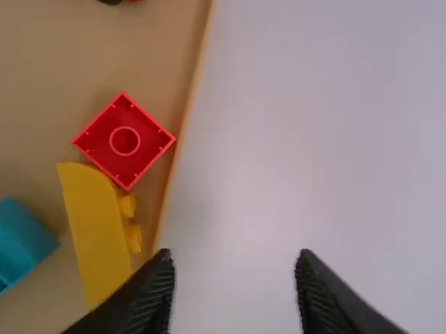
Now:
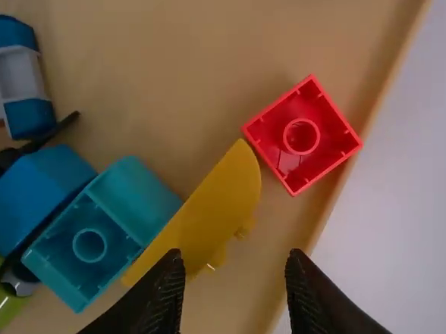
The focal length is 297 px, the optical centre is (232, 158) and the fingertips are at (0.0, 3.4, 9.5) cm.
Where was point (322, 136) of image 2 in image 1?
[143, 137]
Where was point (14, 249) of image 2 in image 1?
out of view
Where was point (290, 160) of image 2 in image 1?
[119, 161]
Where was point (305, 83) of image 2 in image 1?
[117, 98]
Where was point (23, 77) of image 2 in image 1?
out of view
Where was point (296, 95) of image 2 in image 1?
[112, 108]
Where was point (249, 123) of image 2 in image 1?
[75, 138]
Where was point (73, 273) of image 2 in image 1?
out of view
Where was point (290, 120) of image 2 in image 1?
[113, 129]
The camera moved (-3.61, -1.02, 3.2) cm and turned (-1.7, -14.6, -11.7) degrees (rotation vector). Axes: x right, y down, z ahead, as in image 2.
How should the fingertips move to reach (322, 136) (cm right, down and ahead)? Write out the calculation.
In image 1: (143, 137)
Lens distortion: small
With the camera's turn undone = (143, 137) rotated by (1.7, 14.6, 11.7) degrees = (227, 120)
Disparity in x = 227 - 322 = -95 px
Pixels from centre = 227 - 232 = -5 px
Depth = (focal length * move right - pixels from centre * move ahead) / disparity = (297 * (-3.61) - (-5) * 3.2) / (-95) = (-1072.17 - (-16)) / (-95) = -1056.17 / (-95) = 11.1 cm
Right of the camera = (x - centre x) * depth / focal length = (322 - 232) * 11.1 / 297 = 3.4 cm
Down from the camera = (y - centre y) * depth / focal length = (136 - 158) * 11.1 / 297 = -0.8 cm
Offset = (right, down, depth) - fingertips = (3.4, -0.8, 11.1) - (0.0, 3.4, 9.5) = (3.4, -4.2, 1.6) cm
Would the fingertips close on that exact spot? no
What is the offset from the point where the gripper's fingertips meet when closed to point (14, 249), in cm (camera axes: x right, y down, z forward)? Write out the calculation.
In image 1: out of view, so can't triangulate
Depth ~ 10.4 cm
Right of the camera ~ -7.8 cm
Down from the camera ~ 3.2 cm
Offset = (right, down, depth) - fingertips = (-7.8, 3.2, 10.4) - (0.0, 3.4, 9.5) = (-7.8, -0.2, 0.9) cm
Would the fingertips close on that exact spot? no
